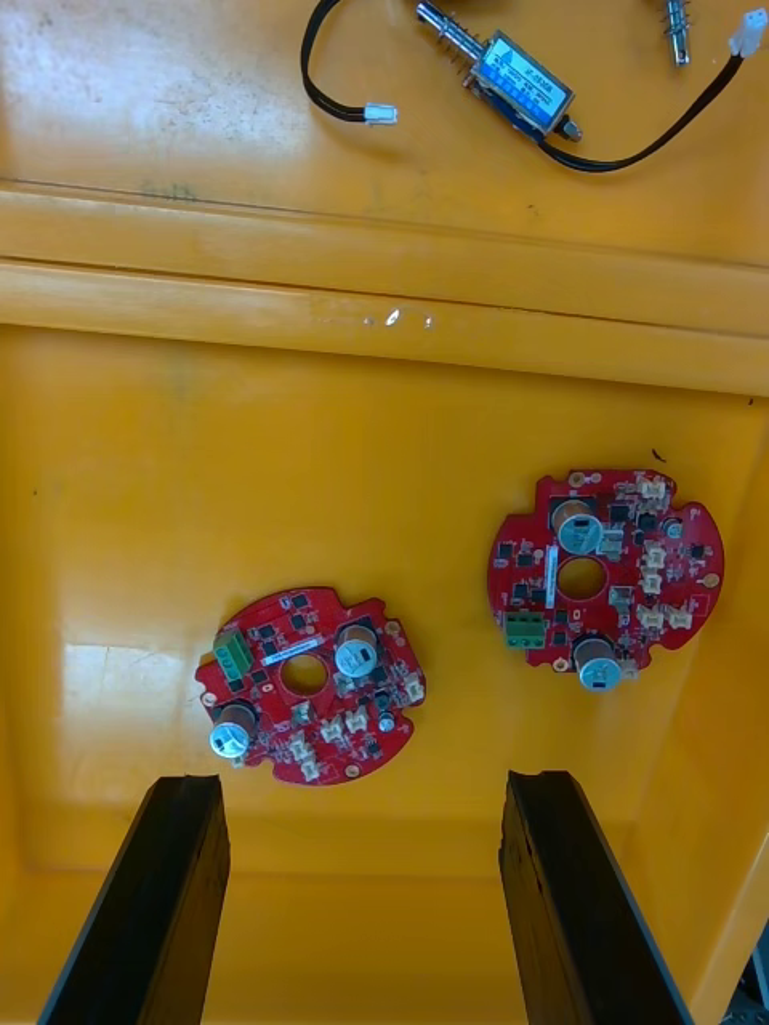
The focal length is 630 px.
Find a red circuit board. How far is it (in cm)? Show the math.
Location: (289, 731)
Edges: (255, 716), (407, 641)
Span in pixels = √((407 - 255)² + (716 - 641)²) = 169 px
Actual span ≈ 7.2 cm
Distance = focal length × actual span / span in pixels = 630 × 7.2 / 169 = 26.8 cm
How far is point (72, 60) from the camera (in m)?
0.188
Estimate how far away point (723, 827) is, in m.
0.252
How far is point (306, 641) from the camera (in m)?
0.256
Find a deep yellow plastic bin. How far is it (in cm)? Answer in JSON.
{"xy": [212, 337], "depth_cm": 15.8}
